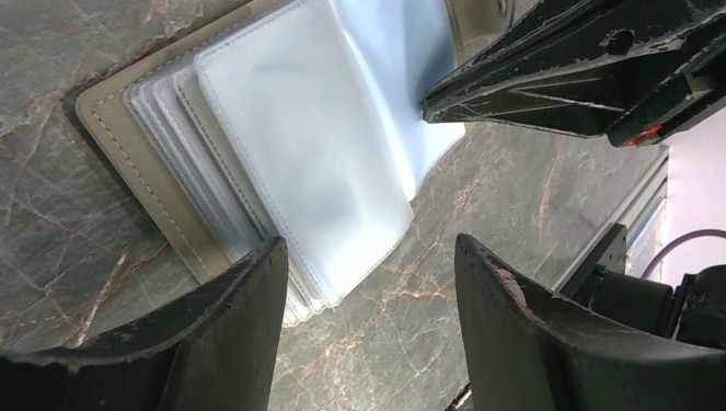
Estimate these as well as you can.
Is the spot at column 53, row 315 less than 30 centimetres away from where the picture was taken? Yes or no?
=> Yes
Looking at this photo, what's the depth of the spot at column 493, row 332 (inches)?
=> Roughly 4.0 inches
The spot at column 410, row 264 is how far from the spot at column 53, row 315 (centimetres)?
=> Roughly 14.8 centimetres
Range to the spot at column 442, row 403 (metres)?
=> Roughly 0.274 metres
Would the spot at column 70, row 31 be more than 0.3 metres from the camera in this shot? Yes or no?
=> No
